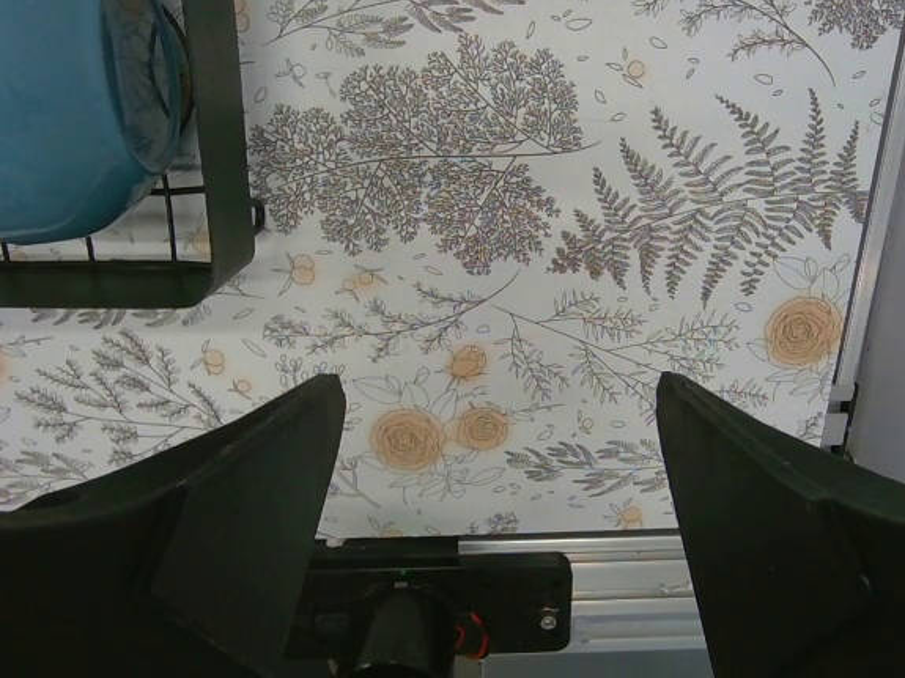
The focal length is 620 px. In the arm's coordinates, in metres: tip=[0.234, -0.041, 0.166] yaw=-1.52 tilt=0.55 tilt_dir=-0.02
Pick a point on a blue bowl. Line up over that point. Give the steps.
Blue bowl: pixel (88, 44)
Where the gripper would land: (489, 244)
Offset right in the image ≈ -0.116 m
Offset up in the image ≈ 0.082 m
Image right, in the arm's axes = (cos(yaw), sin(yaw)) = (cos(-1.52), sin(-1.52)) = (0.051, -0.999)
Image up, in the arm's axes = (-sin(yaw), cos(yaw)) = (0.999, 0.051)
Move = offset right * image right + offset up * image up = -0.116 * (0.051, -0.999) + 0.082 * (0.999, 0.051) = (0.076, 0.120) m
Target = tip + move = (0.234, -0.041) + (0.076, 0.120) = (0.310, 0.079) m
Distance to move = sqrt(0.076^2 + 0.120^2) = 0.142 m
Lined up before moving (within 0.02 m)? 0.142 >= 0.02, so no
